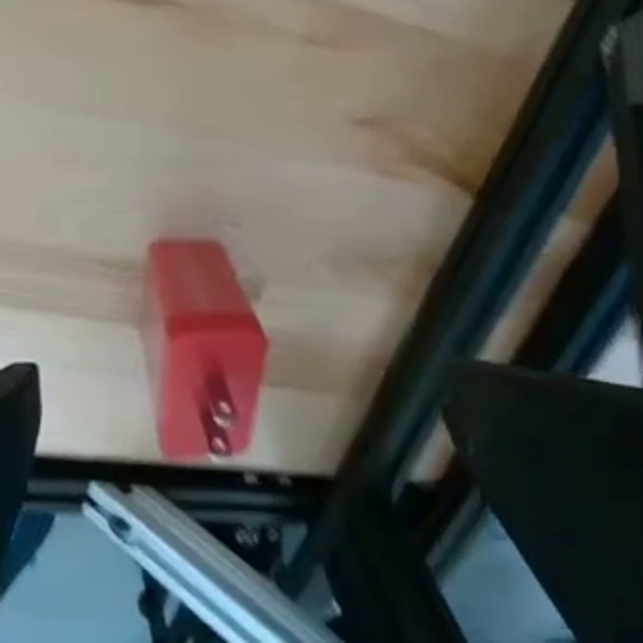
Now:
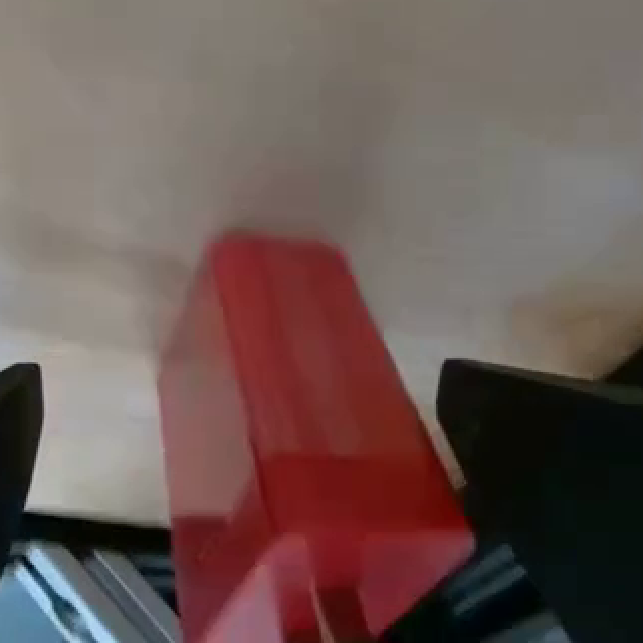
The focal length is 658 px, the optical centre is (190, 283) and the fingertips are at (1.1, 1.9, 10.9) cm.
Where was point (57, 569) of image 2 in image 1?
[112, 500]
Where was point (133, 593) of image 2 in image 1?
[174, 518]
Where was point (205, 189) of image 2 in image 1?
[141, 214]
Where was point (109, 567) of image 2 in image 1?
[150, 499]
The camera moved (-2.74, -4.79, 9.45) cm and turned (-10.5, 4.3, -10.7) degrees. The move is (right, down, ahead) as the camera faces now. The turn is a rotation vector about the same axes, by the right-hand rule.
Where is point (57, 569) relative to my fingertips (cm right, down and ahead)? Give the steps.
In image 1: (112, 500)
Lens distortion: small
With the camera's turn undone = (112, 500) rotated by (10.5, -4.3, 10.7) degrees = (39, 353)
Shift in y = 353 - 569 = -216 px
Pixels from centre = 353 - 283 = 70 px
Depth = (focal length * move down - pixels from centre * move ahead) / shift = (658 * (-4.79) - 70 * 9.45) / (-216) = (-3151.82 - 661.5) / (-216) = -3813.32 / (-216) = 17.7 cm
Right of the camera = (x - centre x) * depth / focal length = (57 - 190) * 17.7 / 658 = -3.6 cm
Down from the camera = (y - centre y) * depth / focal length = (569 - 283) * 17.7 / 658 = 7.7 cm
Offset = (right, down, depth) - fingertips = (-3.6, 7.7, 17.7) - (1.1, 1.9, 10.9) = (-4.7, 5.8, 6.8) cm
If I closed now, would that point be between the fingertips? no
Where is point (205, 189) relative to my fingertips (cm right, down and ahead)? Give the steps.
In image 1: (141, 214)
Lens distortion: small
With the camera's turn undone = (141, 214) rotated by (10.5, -4.3, 10.7) degrees = (114, 75)
Shift in y = 75 - 189 = -114 px
Pixels from centre = 75 - 283 = -208 px
Depth = (focal length * move down - pixels from centre * move ahead) / shift = (658 * (-4.79) - (-208) * 9.45) / (-114) = (-3151.82 - (-1965.6)) / (-114) = -1186.22 / (-114) = 10.4 cm
Right of the camera = (x - centre x) * depth / focal length = (205 - 190) * 10.4 / 658 = 0.2 cm
Down from the camera = (y - centre y) * depth / focal length = (189 - 283) * 10.4 / 658 = -1.5 cm
Offset = (right, down, depth) - fingertips = (0.2, -1.5, 10.4) - (1.1, 1.9, 10.9) = (-0.9, -3.4, -0.5) cm
If I closed now, would that point be between the fingertips? no
